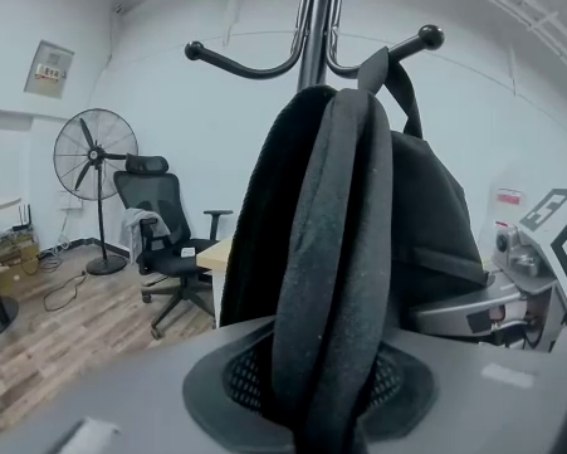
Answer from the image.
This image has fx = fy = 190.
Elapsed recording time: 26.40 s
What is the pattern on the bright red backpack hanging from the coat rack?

The backpack is black, not red.

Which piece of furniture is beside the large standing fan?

An office chair.

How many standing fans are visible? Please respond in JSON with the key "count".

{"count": 1}

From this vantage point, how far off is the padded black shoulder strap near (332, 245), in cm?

7.2

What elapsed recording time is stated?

26.40 s

